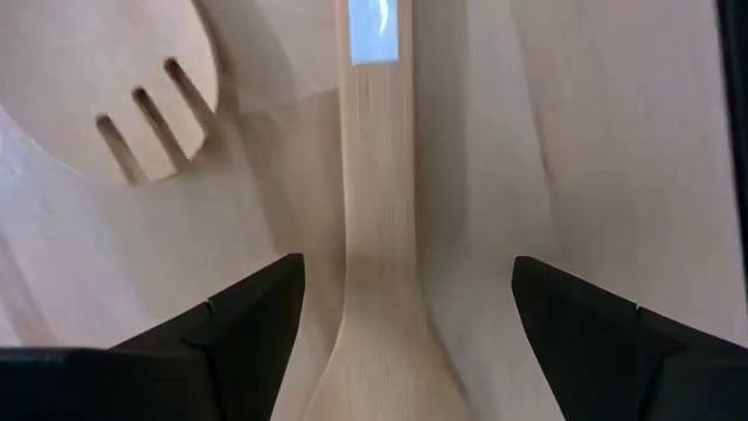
<question>Which way, left or right, should the view swing so the shot moves off the pale wooden utensil at (388, 381) and onto the pale wooden spatula at (105, 60)? Format: JSON</question>
<answer>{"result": "left"}</answer>
<question>Picture this frame reflected across its horizontal center line. On which side of the pale wooden spatula at (105, 60), left or right, does the pale wooden utensil at (388, 381) land? Format: JSON</question>
<answer>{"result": "right"}</answer>
